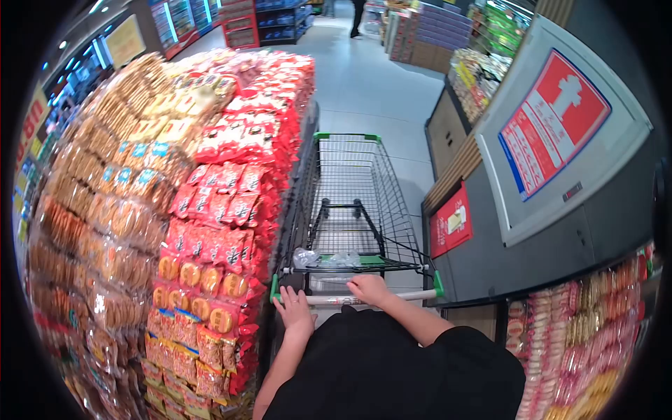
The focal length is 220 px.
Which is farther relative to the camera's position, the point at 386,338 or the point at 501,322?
the point at 501,322

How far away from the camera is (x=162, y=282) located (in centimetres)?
37.1

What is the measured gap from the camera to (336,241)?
1.35 m

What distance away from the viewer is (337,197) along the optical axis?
5.081 feet

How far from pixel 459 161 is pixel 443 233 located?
1.617 feet

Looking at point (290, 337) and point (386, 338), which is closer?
point (290, 337)

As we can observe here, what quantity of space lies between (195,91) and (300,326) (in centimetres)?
77.8

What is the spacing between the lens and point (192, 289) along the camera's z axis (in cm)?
38.2

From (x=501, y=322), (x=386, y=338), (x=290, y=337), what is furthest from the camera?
(x=501, y=322)

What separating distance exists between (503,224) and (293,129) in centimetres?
91.4

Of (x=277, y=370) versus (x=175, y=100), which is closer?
(x=277, y=370)

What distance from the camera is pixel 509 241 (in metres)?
0.65

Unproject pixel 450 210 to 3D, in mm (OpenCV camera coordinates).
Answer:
(715, 14, 1288)

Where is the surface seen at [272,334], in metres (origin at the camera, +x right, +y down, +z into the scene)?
(-0.272, 0.496, 0.707)

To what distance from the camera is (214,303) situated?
1.256 feet

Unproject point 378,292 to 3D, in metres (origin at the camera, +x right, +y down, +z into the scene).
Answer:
(0.097, 0.223, 0.534)

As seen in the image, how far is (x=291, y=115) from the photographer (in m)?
0.71

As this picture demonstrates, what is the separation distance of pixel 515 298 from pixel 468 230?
0.47m

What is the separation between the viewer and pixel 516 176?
24.95 inches

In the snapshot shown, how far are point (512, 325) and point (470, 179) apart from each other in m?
0.81

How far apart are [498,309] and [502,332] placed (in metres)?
0.13

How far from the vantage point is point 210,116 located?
56.7 cm

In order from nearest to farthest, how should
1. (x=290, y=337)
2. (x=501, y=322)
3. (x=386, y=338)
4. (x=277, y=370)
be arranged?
1. (x=277, y=370)
2. (x=290, y=337)
3. (x=386, y=338)
4. (x=501, y=322)
